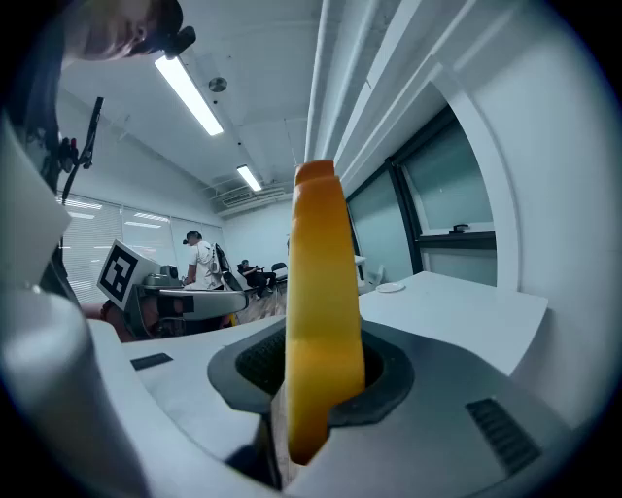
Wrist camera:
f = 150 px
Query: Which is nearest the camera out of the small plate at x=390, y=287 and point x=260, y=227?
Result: The small plate at x=390, y=287
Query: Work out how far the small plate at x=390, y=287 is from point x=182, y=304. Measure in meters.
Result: 0.971 m
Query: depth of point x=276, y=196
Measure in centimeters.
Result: 433.7 cm
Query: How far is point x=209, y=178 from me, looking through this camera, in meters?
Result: 3.042 m
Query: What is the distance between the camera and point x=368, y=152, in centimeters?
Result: 115.4 cm
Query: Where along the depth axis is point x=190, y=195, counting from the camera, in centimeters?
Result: 283.8 cm
